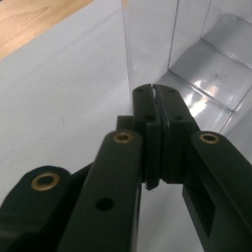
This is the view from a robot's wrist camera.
1. What's the camera's distance to the box @ (x=224, y=58)? A rough figure will do. Don't use digits.
Seventeen centimetres.
2. What's the camera's distance to pixel (x=179, y=52)? A rough figure will do. Don't use digits.
Eighteen centimetres.
3. What's the camera's distance to pixel (x=43, y=104)? A rough figure will do. Don't use digits.
Sixteen centimetres.
4. What's the camera's distance to pixel (x=159, y=158)? A rough figure will do. Don't use digits.
Nine centimetres.
5. What's the camera's distance to pixel (x=226, y=87)? A rough figure will do. Don't use digits.
Sixteen centimetres.
6. What's the camera's distance to pixel (x=232, y=155)? A rough figure will do. Don't use digits.
Seven centimetres.
